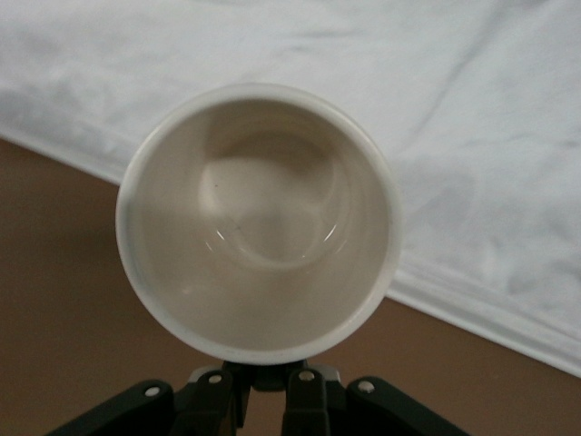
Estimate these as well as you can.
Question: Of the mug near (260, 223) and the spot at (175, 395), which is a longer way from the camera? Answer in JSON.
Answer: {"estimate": "mug near (260, 223)"}

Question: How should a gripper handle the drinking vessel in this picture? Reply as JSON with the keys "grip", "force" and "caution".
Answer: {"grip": "pinch the wall at the rim, with one finger inside and one outside", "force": "firm but gentle", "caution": "it looks like glazed ceramic, so avoid knocking or dropping it"}

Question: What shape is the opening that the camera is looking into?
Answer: Round, like a circle

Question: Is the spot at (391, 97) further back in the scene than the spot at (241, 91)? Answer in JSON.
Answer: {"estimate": true}

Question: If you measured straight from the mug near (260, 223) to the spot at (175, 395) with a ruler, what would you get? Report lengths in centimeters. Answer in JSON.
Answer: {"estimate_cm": 11}

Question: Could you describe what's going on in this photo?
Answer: The camera looks down into an empty, off-white cup with a glossy inside. Black gripper fingers with silver screws sit at its near edge. Behind it, a wrinkled white cloth lies diagonally across a plain brown surface.

